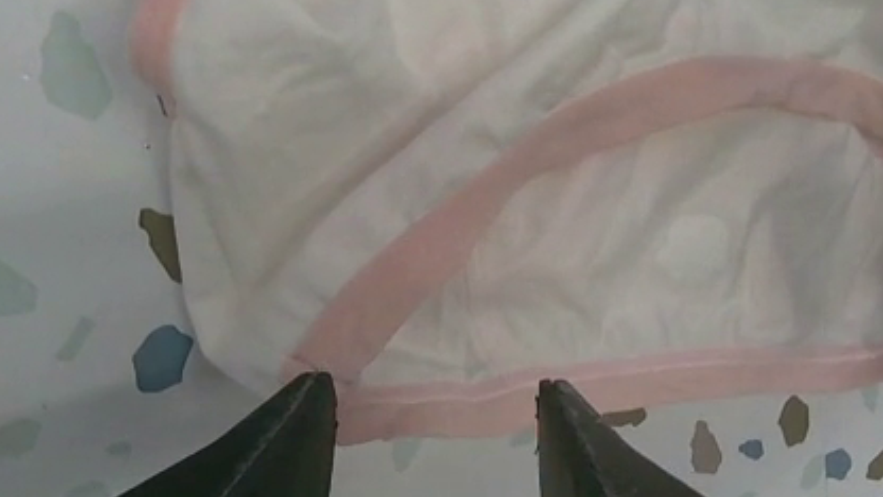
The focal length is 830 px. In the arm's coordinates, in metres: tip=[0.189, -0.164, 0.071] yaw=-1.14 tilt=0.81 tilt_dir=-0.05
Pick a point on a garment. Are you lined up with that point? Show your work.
Garment: at (690, 156)
Going straight down, the gripper lands at: (354, 338)
Error right in the picture: about 0.099 m
Error up in the picture: about 0.040 m
Picture right, in the arm's axes = (cos(yaw), sin(yaw)) = (cos(-1.14), sin(-1.14)) = (0.418, -0.909)
Picture up, in the arm's axes = (-sin(yaw), cos(yaw)) = (0.909, 0.418)
Move = error right * picture right + error up * picture up = 0.099 * (0.418, -0.909) + 0.040 * (0.909, 0.418) = (0.078, -0.073) m
Goal = tip + move = (0.189, -0.164) + (0.078, -0.073) = (0.267, -0.237) m
Distance to move = sqrt(0.078^2 + (-0.073)^2) = 0.107 m
Lined up (within 0.02 m)? 0.107 >= 0.02, so no
